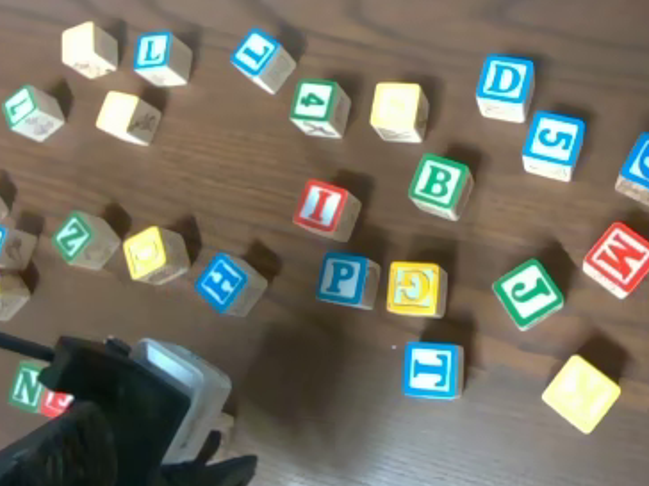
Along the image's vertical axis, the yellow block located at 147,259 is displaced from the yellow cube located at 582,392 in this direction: up.
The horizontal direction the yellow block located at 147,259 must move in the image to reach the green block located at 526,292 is right.
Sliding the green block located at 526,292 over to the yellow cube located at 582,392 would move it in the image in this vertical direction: down.
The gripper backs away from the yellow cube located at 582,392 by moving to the left.
